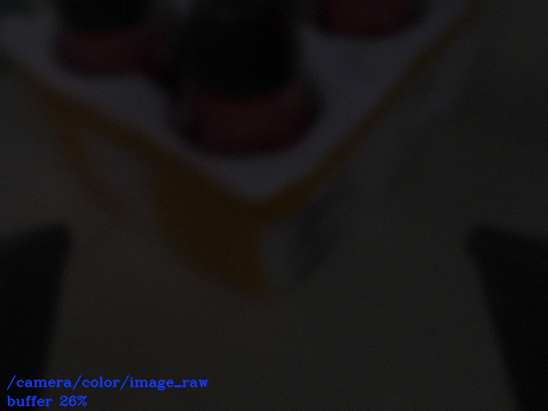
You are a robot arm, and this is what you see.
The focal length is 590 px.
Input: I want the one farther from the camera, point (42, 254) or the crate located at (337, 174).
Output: The crate located at (337, 174)
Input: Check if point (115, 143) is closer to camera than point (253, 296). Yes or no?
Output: Yes
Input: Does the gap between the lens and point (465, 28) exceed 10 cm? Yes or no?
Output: Yes
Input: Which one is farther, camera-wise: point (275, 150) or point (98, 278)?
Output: Point (98, 278)
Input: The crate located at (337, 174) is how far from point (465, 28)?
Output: 10.7 cm
